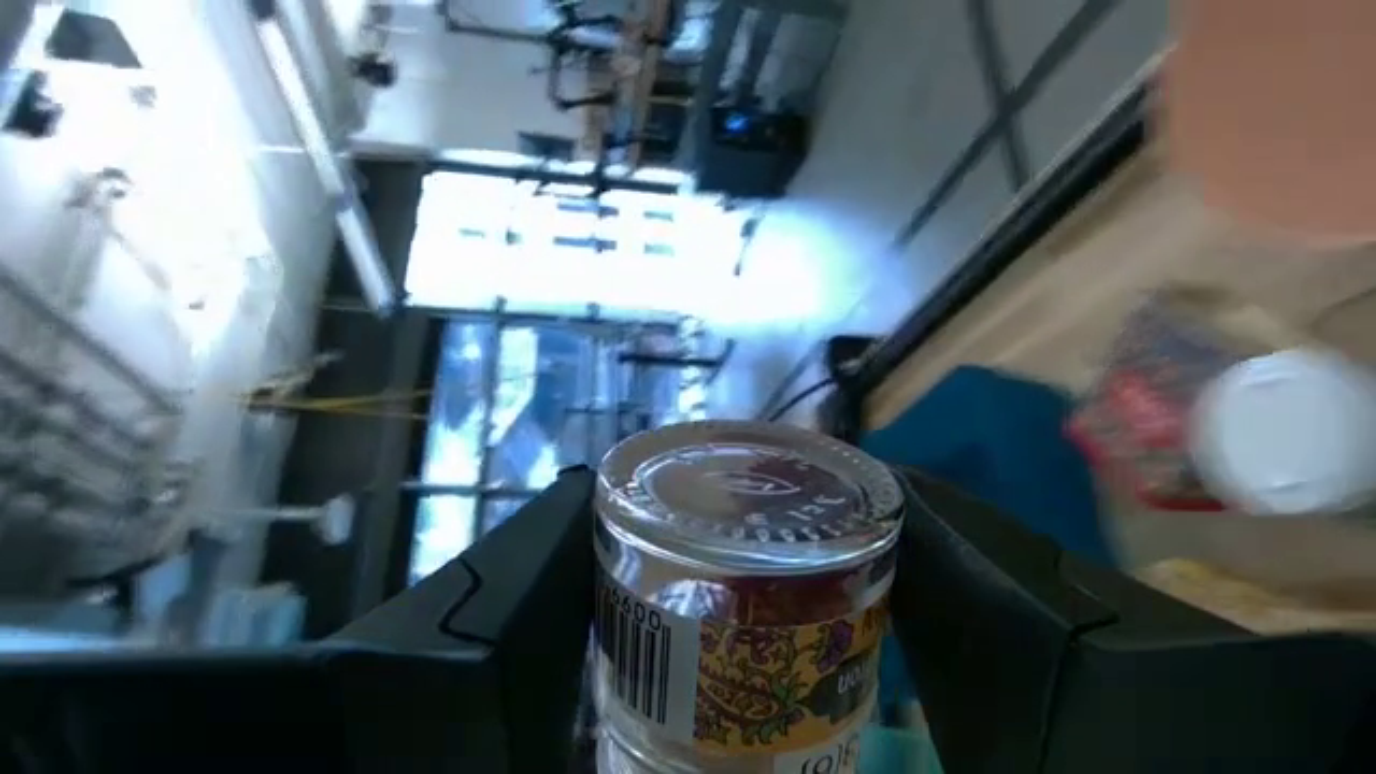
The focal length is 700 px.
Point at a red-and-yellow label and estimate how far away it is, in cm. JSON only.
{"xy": [779, 671], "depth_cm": 8.1}
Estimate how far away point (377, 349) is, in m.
4.72
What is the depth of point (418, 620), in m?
0.06
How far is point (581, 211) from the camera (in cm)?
494.7
